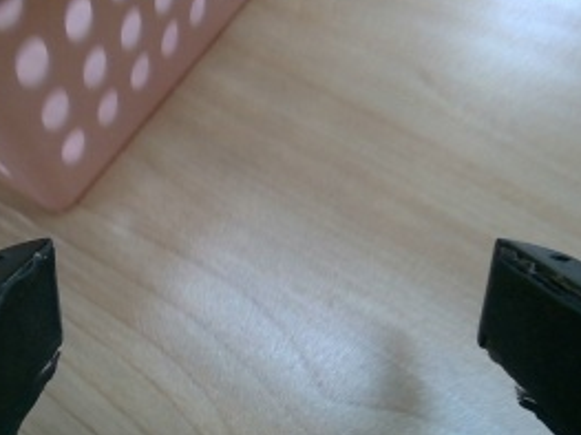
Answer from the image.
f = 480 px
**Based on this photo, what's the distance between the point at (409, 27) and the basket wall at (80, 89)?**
About 12.2 centimetres, straight-line.

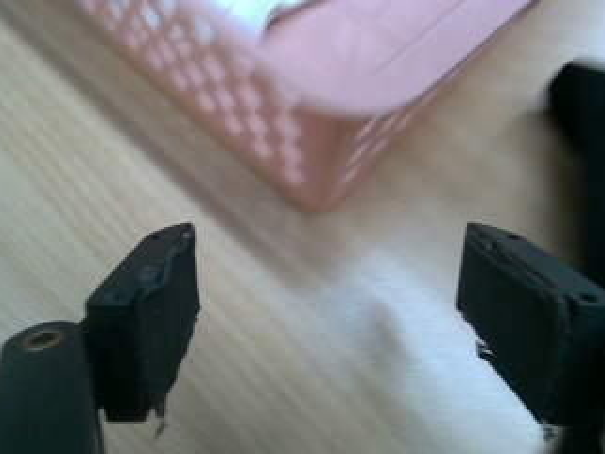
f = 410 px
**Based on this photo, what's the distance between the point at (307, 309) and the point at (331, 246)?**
About 2.6 centimetres, straight-line.

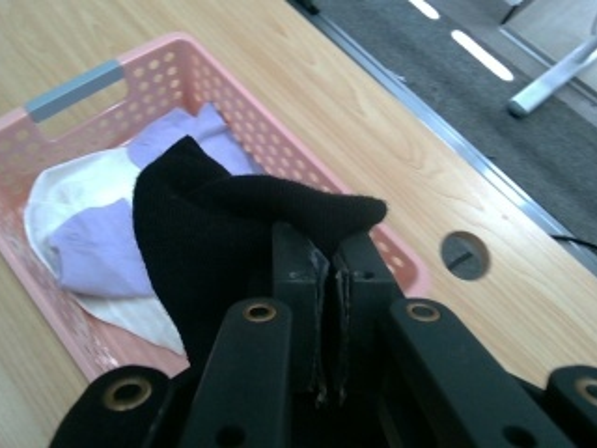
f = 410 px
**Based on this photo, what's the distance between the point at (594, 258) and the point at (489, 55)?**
About 72.0 centimetres, straight-line.

